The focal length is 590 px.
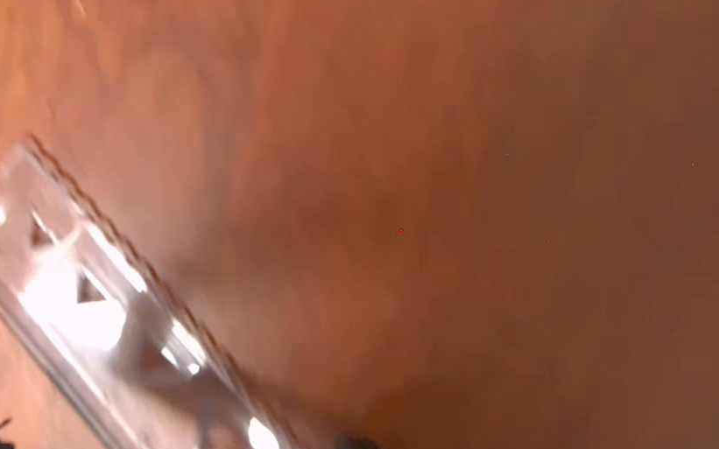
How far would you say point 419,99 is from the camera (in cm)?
9.0

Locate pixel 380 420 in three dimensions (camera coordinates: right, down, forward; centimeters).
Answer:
(0.2, 2.9, 10.4)

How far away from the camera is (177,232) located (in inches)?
3.87

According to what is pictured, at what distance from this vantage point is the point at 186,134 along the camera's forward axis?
0.094 metres

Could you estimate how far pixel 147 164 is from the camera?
0.314ft

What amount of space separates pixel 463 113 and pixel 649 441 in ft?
0.162

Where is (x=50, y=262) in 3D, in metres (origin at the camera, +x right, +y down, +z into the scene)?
(-0.058, 0.007, 0.102)

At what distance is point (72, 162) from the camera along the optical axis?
0.318 ft

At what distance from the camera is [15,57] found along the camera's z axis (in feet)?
0.304

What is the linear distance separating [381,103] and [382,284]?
0.086ft

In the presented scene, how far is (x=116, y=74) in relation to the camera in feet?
0.302

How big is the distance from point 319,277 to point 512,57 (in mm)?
41

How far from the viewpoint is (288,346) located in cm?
10.2

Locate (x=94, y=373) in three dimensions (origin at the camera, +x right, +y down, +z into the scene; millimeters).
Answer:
(-50, 27, 107)

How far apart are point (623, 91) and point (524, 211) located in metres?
0.019

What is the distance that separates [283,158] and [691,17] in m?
0.055

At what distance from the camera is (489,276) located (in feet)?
0.315
